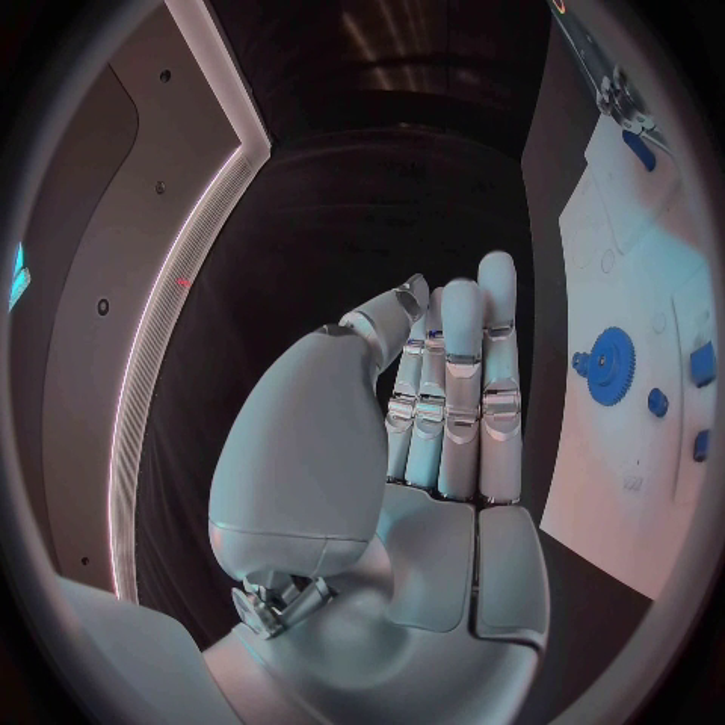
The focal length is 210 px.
Prompt: Need to know if the point at <274, 150> is further from the camera than the point at <423, 185>. Answer yes or no.
Response: Yes.

Prompt: What is the distance between the camera and the point at <520, 206>, in meters?
Response: Roughly 0.501 m.

Prompt: How far is the point at <491, 197> from where the picture was taken, in meters?
Response: Roughly 0.540 m.

Prompt: What's the straight distance from the point at <207, 366> over to the point at <423, 185>, in meters?
Response: Roughly 1.060 m.

